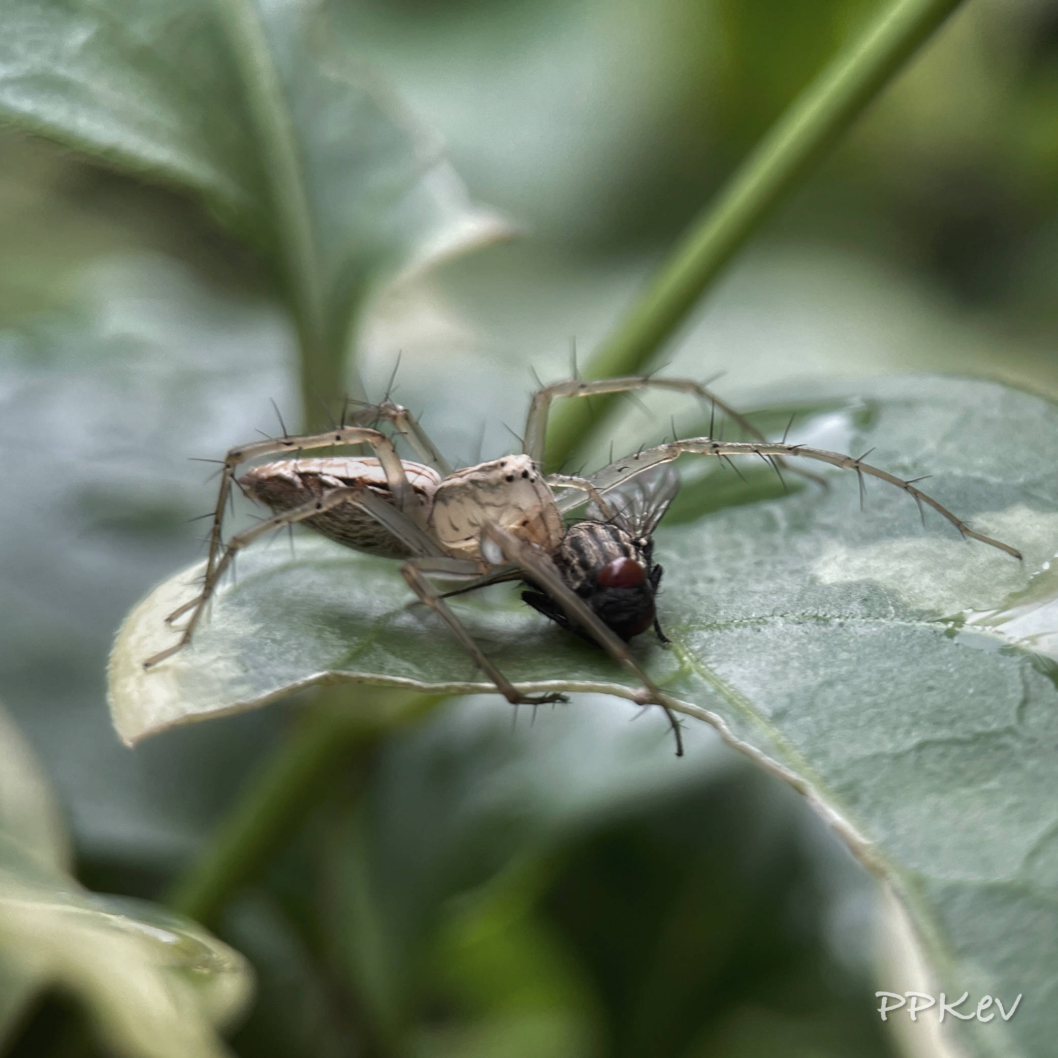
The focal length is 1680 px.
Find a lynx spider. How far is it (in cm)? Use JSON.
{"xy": [474, 509], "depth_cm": 4.8}
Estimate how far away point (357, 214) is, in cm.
5.1
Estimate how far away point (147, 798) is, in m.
0.052
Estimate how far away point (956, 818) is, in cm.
3.4
